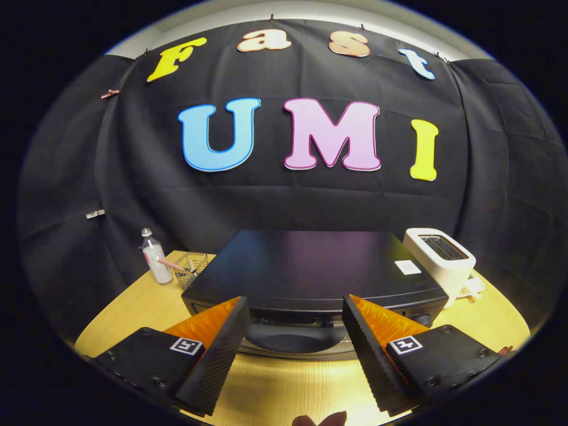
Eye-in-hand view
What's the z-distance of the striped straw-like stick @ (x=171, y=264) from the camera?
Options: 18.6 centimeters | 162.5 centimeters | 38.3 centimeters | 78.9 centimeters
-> 38.3 centimeters
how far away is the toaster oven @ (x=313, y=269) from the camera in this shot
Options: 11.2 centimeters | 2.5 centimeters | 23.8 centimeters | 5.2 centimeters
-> 23.8 centimeters
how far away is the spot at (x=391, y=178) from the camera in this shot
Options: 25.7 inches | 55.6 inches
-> 25.7 inches
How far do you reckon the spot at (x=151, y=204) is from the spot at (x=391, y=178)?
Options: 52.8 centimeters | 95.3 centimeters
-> 95.3 centimeters
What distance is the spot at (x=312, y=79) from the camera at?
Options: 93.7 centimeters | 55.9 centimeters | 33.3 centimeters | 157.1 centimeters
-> 55.9 centimeters
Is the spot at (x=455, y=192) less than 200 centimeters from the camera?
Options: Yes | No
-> Yes
